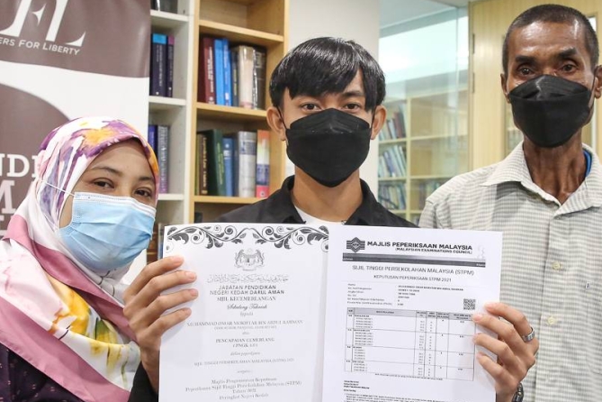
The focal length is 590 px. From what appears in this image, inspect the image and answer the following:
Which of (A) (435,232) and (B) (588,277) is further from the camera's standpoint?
(B) (588,277)

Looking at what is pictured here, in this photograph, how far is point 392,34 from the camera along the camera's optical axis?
575cm

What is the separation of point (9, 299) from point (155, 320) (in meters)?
0.36

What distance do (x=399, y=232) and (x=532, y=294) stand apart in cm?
42

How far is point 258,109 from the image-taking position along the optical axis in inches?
135

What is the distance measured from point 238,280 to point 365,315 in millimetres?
233

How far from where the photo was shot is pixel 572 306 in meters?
1.22

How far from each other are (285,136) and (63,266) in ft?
1.88

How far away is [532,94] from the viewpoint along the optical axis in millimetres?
1349

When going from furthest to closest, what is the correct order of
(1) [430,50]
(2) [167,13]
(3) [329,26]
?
(1) [430,50] > (3) [329,26] > (2) [167,13]

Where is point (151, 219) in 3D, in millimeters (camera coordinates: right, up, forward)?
(-350, -43, 1365)

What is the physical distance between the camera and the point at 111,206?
1.28 metres

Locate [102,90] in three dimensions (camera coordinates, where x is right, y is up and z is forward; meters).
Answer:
(-0.95, 0.52, 2.78)

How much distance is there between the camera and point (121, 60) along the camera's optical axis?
2.84 m

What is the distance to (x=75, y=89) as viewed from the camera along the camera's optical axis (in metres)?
2.72

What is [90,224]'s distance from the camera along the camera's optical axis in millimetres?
1264

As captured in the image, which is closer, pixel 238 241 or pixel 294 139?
pixel 238 241

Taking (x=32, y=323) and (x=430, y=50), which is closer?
(x=32, y=323)

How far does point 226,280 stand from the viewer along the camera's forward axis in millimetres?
1020

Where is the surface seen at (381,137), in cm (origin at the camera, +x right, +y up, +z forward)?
(77, 60, 561)

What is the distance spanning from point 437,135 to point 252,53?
7.90 feet

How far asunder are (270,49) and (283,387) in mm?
2745

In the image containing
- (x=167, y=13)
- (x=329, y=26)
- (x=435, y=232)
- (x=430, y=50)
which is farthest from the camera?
(x=430, y=50)
